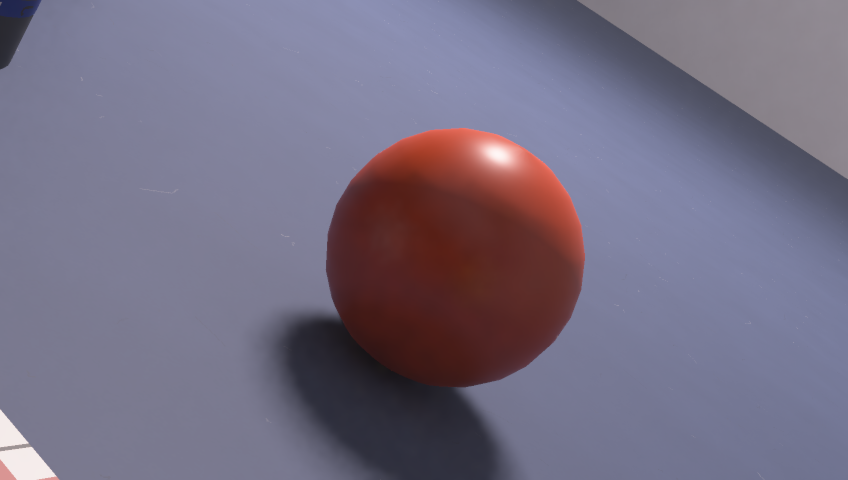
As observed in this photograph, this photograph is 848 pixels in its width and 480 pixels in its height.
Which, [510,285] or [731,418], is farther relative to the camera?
[731,418]

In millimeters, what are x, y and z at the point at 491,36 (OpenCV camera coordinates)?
(62, -187, 1074)

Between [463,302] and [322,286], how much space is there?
61 mm

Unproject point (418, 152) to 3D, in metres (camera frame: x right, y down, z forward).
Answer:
(-0.001, -0.018, 0.241)

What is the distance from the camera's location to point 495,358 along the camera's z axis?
0.786 ft

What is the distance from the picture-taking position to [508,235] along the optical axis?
23.1 centimetres

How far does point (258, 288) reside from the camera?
25.9 centimetres

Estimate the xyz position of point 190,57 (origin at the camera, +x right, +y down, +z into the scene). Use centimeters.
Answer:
(-8.1, -6.3, 40.3)

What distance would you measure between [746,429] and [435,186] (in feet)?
0.635

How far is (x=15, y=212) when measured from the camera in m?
0.226

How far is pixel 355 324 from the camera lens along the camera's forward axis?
0.803ft

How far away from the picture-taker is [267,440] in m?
0.203

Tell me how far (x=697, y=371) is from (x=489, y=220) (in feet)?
0.673

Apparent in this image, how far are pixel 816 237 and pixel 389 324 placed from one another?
0.960m

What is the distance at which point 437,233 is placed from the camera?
230mm

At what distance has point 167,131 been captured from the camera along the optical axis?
0.319 m

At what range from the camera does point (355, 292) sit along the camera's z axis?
0.240 meters

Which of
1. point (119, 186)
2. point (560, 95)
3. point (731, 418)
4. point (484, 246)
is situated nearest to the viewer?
point (484, 246)

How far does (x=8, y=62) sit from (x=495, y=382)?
14.6cm

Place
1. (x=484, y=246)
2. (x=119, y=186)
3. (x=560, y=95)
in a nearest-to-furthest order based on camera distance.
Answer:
(x=484, y=246) → (x=119, y=186) → (x=560, y=95)
